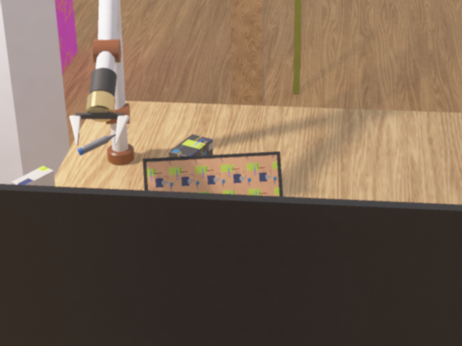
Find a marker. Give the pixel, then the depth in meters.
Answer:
(94, 144), 2.267 meters

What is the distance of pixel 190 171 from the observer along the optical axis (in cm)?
240.2

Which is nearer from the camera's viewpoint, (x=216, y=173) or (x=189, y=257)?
(x=189, y=257)

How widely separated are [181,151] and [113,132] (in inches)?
7.91

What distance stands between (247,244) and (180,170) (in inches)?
28.76

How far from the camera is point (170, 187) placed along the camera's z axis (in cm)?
239.5

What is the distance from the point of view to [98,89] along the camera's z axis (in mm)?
2322

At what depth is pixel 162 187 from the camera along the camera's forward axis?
2394mm

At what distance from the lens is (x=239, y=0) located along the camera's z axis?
4004mm

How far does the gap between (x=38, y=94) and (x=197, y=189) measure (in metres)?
1.534

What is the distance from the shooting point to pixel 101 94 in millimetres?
2311

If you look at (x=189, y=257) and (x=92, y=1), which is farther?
(x=92, y=1)

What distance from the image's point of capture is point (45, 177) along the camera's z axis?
2.344m

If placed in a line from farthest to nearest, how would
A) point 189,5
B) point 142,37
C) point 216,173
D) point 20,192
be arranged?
1. point 189,5
2. point 142,37
3. point 216,173
4. point 20,192

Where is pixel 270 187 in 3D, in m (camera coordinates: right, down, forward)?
(0.093, 0.035, 2.410)

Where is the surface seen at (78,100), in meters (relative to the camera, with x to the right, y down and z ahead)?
(-0.762, -0.362, 5.106)

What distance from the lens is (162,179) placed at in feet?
7.859

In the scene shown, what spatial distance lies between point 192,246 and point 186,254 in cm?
1.9
